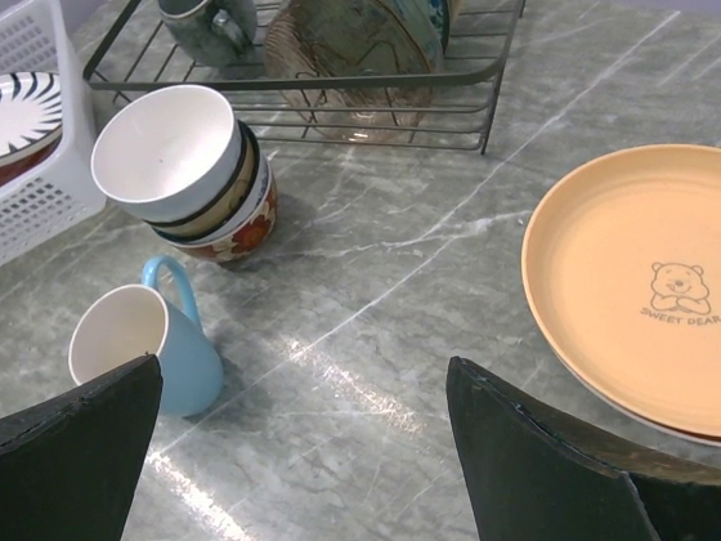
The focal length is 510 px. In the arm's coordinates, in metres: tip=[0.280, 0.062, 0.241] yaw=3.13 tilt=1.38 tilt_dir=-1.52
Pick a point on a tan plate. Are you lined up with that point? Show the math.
Tan plate: at (622, 254)
Going straight down, the gripper lands at: (420, 487)
Offset right in the image: about 0.153 m
Offset up in the image: about 0.140 m
Image right, in the arm's axes = (cos(yaw), sin(yaw)) = (cos(3.13), sin(3.13)) = (-1.000, 0.012)
Image up, in the arm's axes = (-sin(yaw), cos(yaw)) = (-0.012, -1.000)
Move = offset right * image right + offset up * image up = 0.153 * (-1.000, 0.012) + 0.140 * (-0.012, -1.000) = (-0.155, -0.138) m
Target = tip + move = (0.280, 0.062) + (-0.155, -0.138) = (0.125, -0.076) m
Distance to move = sqrt((-0.155)^2 + (-0.138)^2) = 0.208 m
Lined up (within 0.02 m)? 0.208 >= 0.02, so no
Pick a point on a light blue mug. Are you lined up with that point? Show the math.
Light blue mug: at (130, 322)
Going straight down, the gripper lands at: (420, 487)
Offset right in the image: about -0.198 m
Offset up in the image: about 0.117 m
Image right, in the arm's axes = (cos(yaw), sin(yaw)) = (cos(3.13), sin(3.13)) = (-1.000, 0.012)
Image up, in the arm's axes = (-sin(yaw), cos(yaw)) = (-0.012, -1.000)
Move = offset right * image right + offset up * image up = -0.198 * (-1.000, 0.012) + 0.117 * (-0.012, -1.000) = (0.197, -0.119) m
Target = tip + move = (0.280, 0.062) + (0.197, -0.119) = (0.477, -0.057) m
Distance to move = sqrt(0.197^2 + (-0.119)^2) = 0.230 m
Lined up (within 0.02 m)? 0.230 >= 0.02, so no
